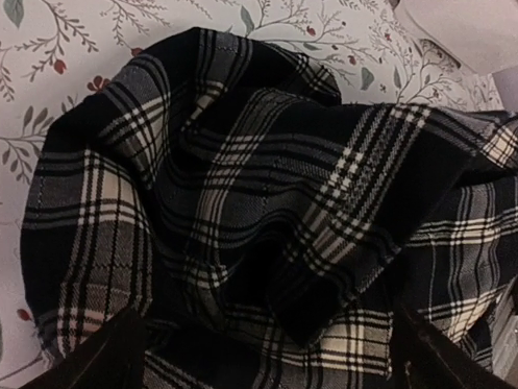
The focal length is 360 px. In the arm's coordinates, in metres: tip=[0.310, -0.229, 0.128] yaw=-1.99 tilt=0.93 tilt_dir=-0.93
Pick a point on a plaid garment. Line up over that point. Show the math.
Plaid garment: at (211, 194)
Spot straight below the gripper: (184, 303)
Gap right in the image ≈ 0.012 m
Gap up in the image ≈ 0.054 m
Image right, in the arm's axes = (cos(yaw), sin(yaw)) = (cos(-1.99), sin(-1.99)) = (-0.407, -0.913)
Image up, in the arm's axes = (-sin(yaw), cos(yaw)) = (0.913, -0.407)
Move = gap right · image right + gap up · image up = 0.012 · (-0.407, -0.913) + 0.054 · (0.913, -0.407) = (0.044, -0.033) m
New position = tip + move = (0.310, -0.229) + (0.044, -0.033) = (0.354, -0.262) m
Distance to move = √(0.044² + (-0.033)²) = 0.055 m
Lined up already (within 0.02 m)? 0.055 ≥ 0.02, so no
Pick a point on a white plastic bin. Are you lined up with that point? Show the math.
White plastic bin: at (463, 3)
Spot straight below the gripper: (184, 303)
Gap right in the image ≈ 0.304 m
Gap up in the image ≈ 0.305 m
Image right, in the arm's axes = (cos(yaw), sin(yaw)) = (cos(-1.99), sin(-1.99)) = (-0.407, -0.913)
Image up, in the arm's axes = (-sin(yaw), cos(yaw)) = (0.913, -0.407)
Move = gap right · image right + gap up · image up = 0.304 · (-0.407, -0.913) + 0.305 · (0.913, -0.407) = (0.155, -0.402) m
New position = tip + move = (0.310, -0.229) + (0.155, -0.402) = (0.465, -0.631) m
Distance to move = √(0.155² + (-0.402)²) = 0.431 m
Lined up (within 0.02 m)? 0.431 ≥ 0.02, so no
